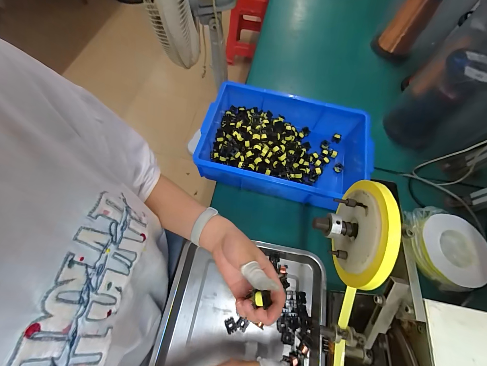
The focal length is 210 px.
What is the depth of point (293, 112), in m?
0.464
